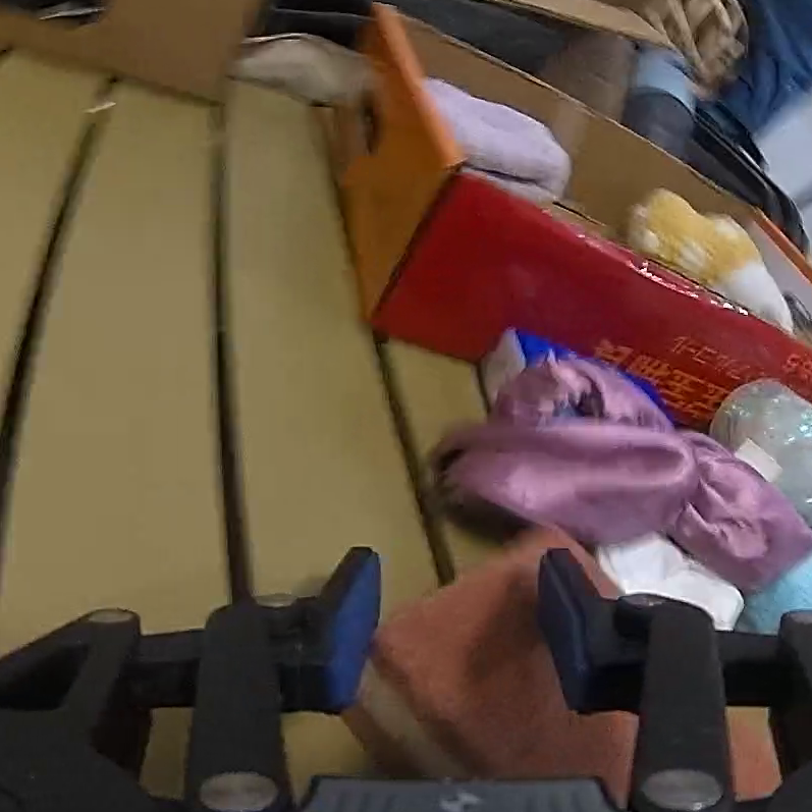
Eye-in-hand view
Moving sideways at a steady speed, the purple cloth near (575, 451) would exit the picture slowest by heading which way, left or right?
left
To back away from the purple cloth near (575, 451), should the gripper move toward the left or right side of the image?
left
